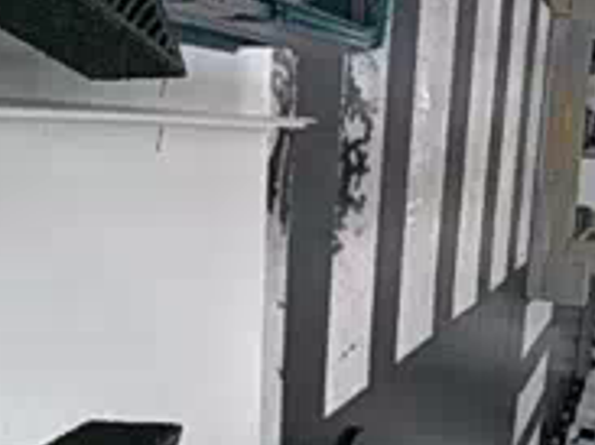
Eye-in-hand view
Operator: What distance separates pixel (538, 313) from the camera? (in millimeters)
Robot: 7068 mm
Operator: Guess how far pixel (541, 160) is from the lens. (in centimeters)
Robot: 625.9 cm
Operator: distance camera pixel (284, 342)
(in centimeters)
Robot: 228.0 cm
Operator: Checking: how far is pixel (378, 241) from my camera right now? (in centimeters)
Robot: 289.5 cm
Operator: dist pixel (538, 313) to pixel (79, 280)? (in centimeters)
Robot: 718.8 cm
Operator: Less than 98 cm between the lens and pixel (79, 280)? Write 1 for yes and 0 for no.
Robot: 1
